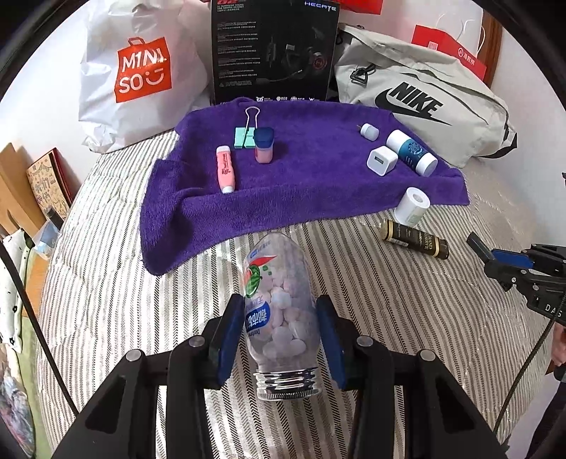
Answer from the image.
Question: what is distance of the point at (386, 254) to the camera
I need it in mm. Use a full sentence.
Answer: From where the picture was taken, the point at (386, 254) is about 176 mm away.

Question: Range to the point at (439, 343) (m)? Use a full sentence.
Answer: The point at (439, 343) is at a depth of 0.127 m.

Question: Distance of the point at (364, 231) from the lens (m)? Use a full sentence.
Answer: The distance between the lens and the point at (364, 231) is 0.189 m.

